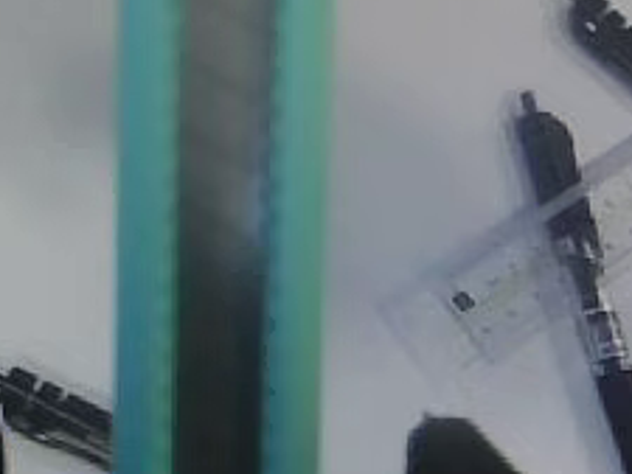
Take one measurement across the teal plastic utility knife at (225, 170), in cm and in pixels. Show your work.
True size ≈ 1.5 cm
Opposite edges: (123, 169), (325, 171)
Size in pixels = √((325 - 123)² + (171 - 169)²) = 202 px
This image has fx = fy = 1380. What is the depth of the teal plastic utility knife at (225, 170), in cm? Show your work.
Depth = focal length × true size / size in pixels = 1380 × 1.5 / 202 = 10.2 cm
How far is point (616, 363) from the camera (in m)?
0.402
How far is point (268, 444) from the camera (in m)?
0.101
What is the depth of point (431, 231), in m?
0.423
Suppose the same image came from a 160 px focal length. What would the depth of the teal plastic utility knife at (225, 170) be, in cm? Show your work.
Depth = focal length × true size / size in pixels = 160 × 1.5 / 202 = 1.2 cm
